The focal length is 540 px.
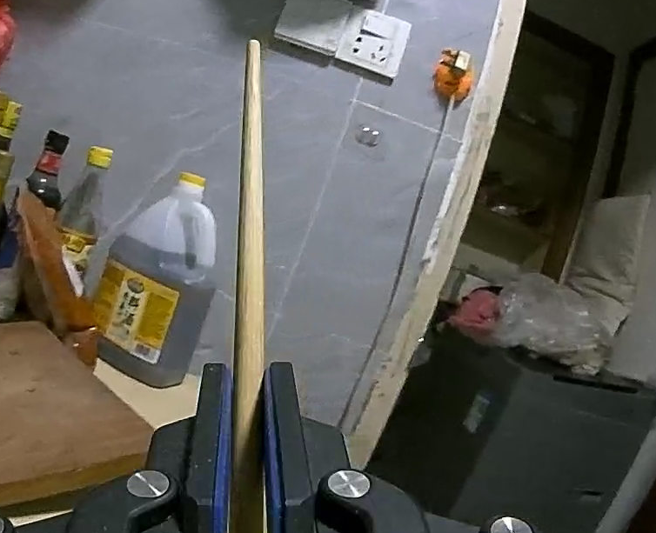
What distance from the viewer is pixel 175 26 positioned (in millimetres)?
660

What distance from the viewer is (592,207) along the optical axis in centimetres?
183.5

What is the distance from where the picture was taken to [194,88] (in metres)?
0.669

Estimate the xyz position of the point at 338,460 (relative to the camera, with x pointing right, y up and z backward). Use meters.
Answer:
(0.003, -0.034, -0.091)

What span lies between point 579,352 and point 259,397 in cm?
128.1

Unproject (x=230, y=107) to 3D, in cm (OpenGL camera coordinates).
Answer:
(-12.5, 21.0, -67.4)

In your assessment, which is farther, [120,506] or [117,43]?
[117,43]

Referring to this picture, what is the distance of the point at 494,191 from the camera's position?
2.024m

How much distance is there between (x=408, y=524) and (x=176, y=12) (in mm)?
736

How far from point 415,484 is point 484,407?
34.5 centimetres

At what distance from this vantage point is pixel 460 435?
4.064ft

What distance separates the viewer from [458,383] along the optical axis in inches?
53.55

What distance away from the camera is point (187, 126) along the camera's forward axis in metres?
0.673

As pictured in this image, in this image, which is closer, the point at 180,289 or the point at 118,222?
the point at 180,289

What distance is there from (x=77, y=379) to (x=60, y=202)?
0.325m

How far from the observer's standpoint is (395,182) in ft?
2.290

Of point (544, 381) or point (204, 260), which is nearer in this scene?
point (204, 260)
